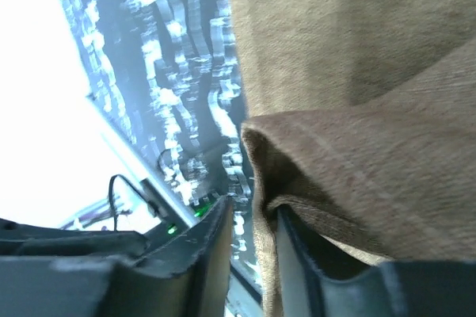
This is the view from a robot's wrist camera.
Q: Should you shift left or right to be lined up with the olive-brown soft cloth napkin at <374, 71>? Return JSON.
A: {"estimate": "right"}
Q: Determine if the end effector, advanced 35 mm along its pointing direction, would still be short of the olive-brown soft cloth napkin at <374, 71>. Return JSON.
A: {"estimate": false}
